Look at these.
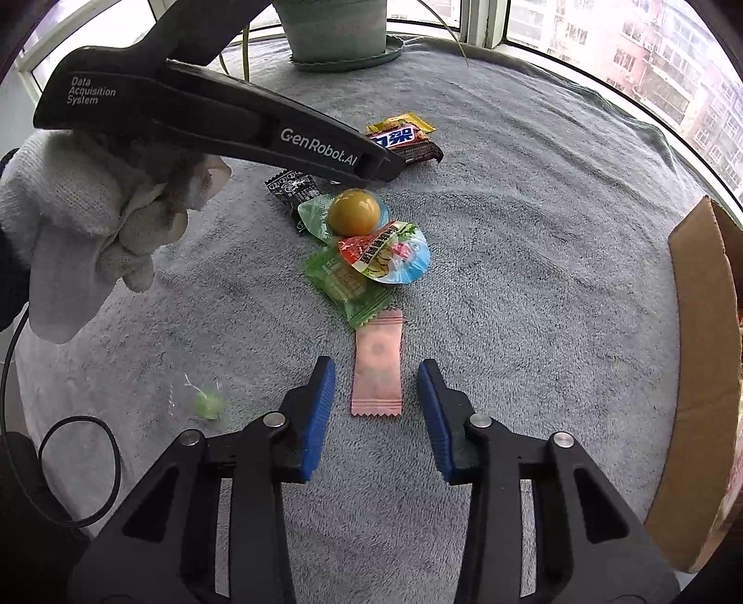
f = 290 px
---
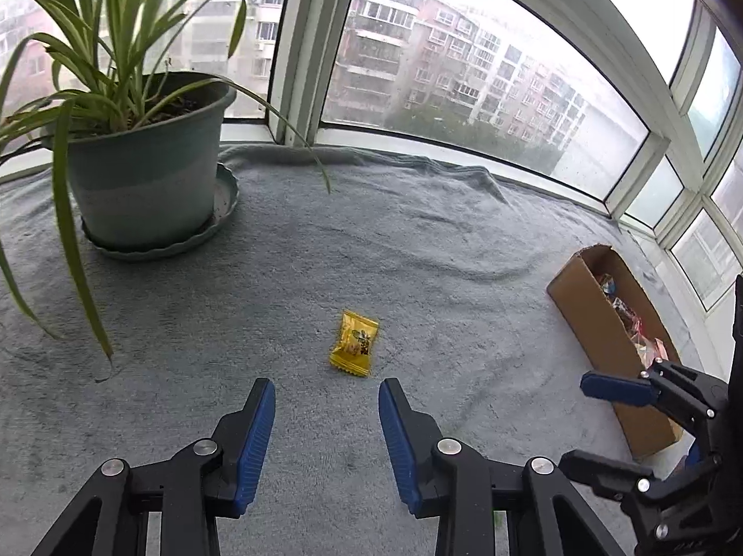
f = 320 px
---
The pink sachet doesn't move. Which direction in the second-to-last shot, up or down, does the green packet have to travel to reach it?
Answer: down
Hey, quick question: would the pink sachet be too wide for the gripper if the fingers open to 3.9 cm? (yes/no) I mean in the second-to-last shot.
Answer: no
